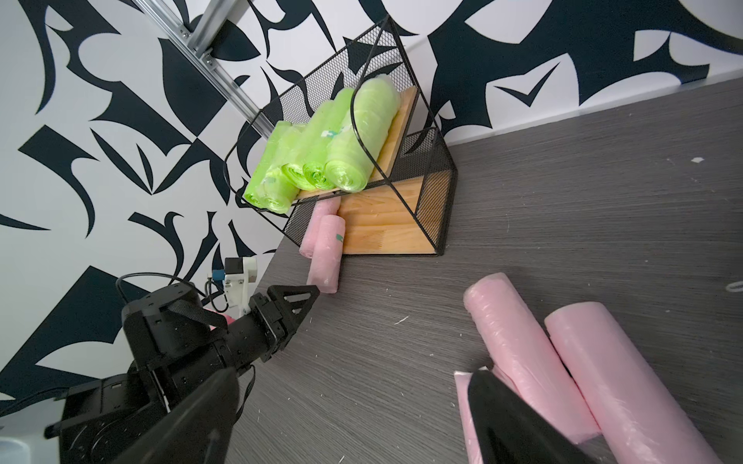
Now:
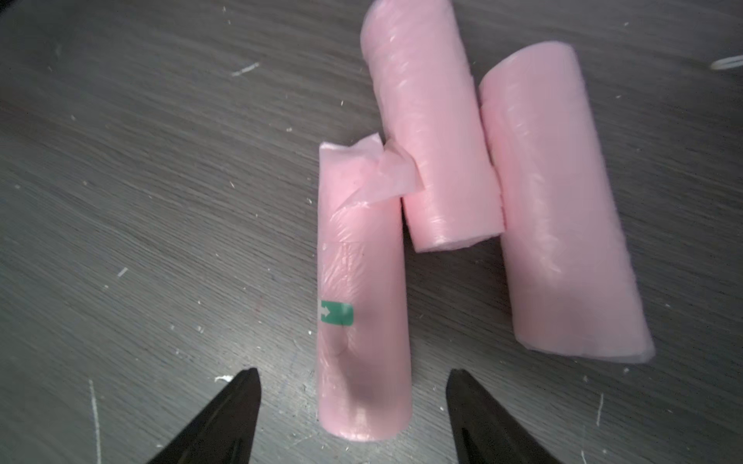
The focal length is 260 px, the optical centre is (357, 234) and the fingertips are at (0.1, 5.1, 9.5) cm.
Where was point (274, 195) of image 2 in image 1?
[429, 401]
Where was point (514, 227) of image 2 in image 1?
[606, 427]
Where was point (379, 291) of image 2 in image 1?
out of view
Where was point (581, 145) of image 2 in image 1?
[627, 364]
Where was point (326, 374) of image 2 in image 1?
out of view
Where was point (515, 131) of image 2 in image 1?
[578, 354]
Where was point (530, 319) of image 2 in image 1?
out of view
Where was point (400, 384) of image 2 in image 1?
out of view
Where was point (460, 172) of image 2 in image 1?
[547, 386]
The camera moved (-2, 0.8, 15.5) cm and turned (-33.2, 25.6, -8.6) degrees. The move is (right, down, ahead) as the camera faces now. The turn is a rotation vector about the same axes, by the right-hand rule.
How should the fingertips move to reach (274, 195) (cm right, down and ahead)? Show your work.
Match in image 1: (429, 401)
Lens distortion: small, but non-square pixels can throw off triangulation
Estimated depth ≈ 18.6 cm
Right of the camera ≈ -5.9 cm
Down from the camera ≈ -2.6 cm
Offset = (right, down, depth) - fingertips = (-5.9, -2.6, 18.6) - (0.1, 5.1, 9.5) = (-6.0, -7.7, 9.1) cm
If I closed now, would that point be between the fingertips? no
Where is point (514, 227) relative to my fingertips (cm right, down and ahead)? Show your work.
Match in image 1: (606, 427)
Lens distortion: small
Without the rotation = (606, 427) rotated by (33.2, -25.6, 8.6) degrees = (407, 246)
Shift in x = 407 - 514 = -107 px
Pixels from centre = 407 - 357 = 50 px
Depth = (focal length · move right - pixels from centre · move ahead) / shift = (260 · (-2) - 50 · 15.5) / (-107) = (-520 - 775) / (-107) = -1295 / (-107) = 12.1 cm
Right of the camera = (x - centre x) · depth / focal length = (514 - 357) · 12.1 / 260 = 7.3 cm
Down from the camera = (y - centre y) · depth / focal length = (227 - 234) · 12.1 / 260 = -0.3 cm
Offset = (right, down, depth) - fingertips = (7.3, -0.3, 12.1) - (0.1, 5.1, 9.5) = (7.2, -5.4, 2.6) cm
If I closed now, would that point be between the fingertips? no
